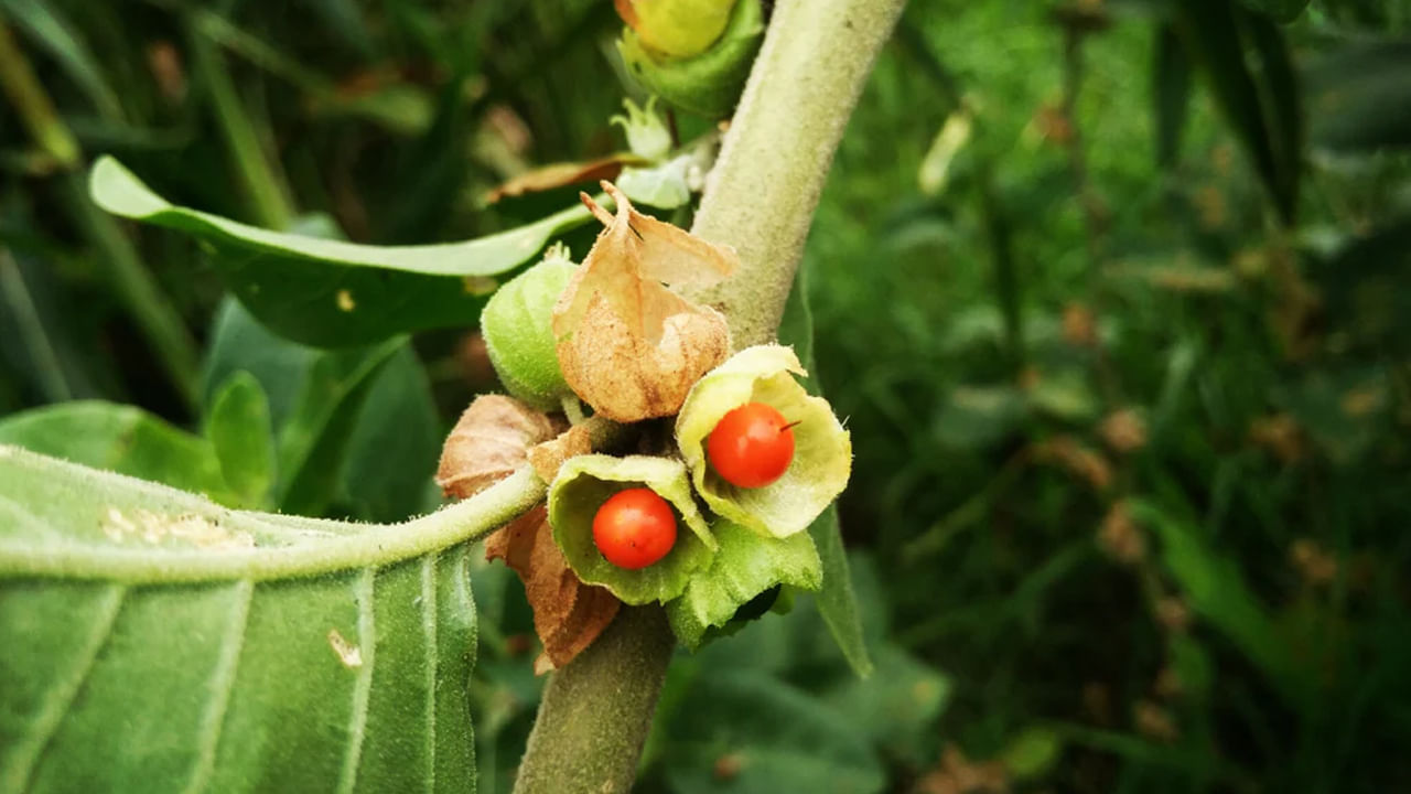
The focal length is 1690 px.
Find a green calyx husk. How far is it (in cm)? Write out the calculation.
Position in the image: (809, 432)
Endpoints: (725, 361), (807, 527)
Apparent size = sqrt((807 - 725)**2 + (527 - 361)**2) = 185 px
Actual size ~ 1.4 cm
Depth = focal length * actual size / apparent size = 1690 * 1.4 / 185 = 12.8 cm
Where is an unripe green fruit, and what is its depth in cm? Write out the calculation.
Position in the image: (528, 333)
Endpoints: (527, 403), (530, 267)
Apparent size = sqrt((530 - 527)**2 + (403 - 267)**2) = 136 px
Actual size ~ 1.0 cm
Depth = focal length * actual size / apparent size = 1690 * 1.0 / 136 = 12.4 cm
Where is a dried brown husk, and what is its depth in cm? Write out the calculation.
Position in the image: (638, 315)
Endpoints: (624, 420), (653, 220)
Apparent size = sqrt((653 - 624)**2 + (420 - 220)**2) = 202 px
Actual size ~ 1.5 cm
Depth = focal length * actual size / apparent size = 1690 * 1.5 / 202 = 12.5 cm
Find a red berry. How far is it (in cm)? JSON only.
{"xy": [751, 446], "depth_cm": 11.9}
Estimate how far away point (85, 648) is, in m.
0.11
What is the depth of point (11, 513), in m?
0.11
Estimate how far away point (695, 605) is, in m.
0.12
